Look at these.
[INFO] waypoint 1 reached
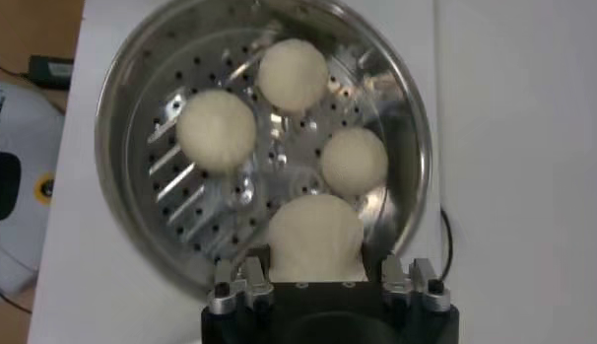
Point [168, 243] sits 12 inches from the camera.
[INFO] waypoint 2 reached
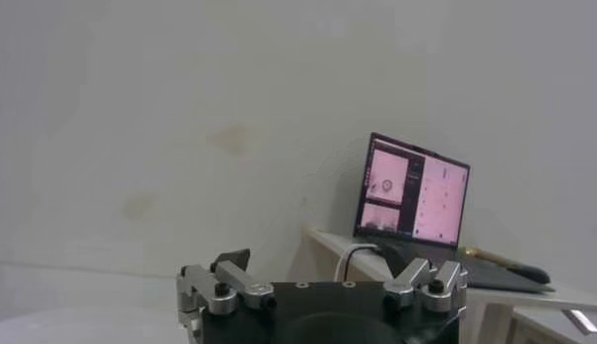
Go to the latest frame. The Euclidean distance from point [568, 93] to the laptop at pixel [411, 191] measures 33 inches.
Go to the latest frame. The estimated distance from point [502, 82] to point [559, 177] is 18 inches.
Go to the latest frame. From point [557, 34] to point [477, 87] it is 17 inches.
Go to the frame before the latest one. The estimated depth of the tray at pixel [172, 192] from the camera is 12 inches.
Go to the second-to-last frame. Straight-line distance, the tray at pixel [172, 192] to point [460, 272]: 19 inches.
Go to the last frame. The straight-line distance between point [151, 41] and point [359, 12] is 20 inches.
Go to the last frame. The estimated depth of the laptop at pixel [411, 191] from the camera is 33 inches.
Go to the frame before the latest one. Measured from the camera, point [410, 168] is 13 inches away.
